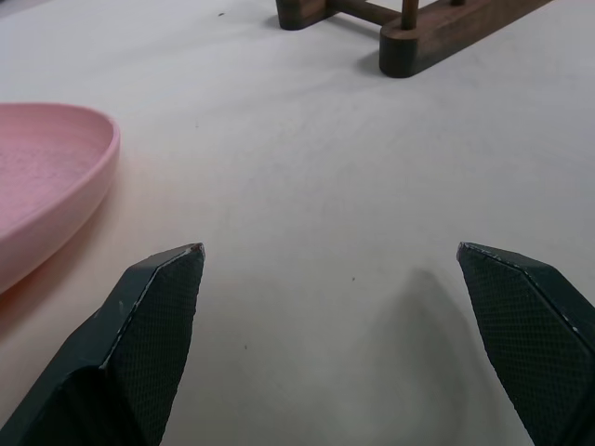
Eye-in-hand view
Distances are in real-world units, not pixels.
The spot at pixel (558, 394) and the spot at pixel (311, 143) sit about 0.123 m from each other.
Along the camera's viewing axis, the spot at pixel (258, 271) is 0.118 m out.
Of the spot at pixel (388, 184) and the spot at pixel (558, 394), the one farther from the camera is the spot at pixel (388, 184).
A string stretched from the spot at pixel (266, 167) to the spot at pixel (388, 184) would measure 0.050 m.
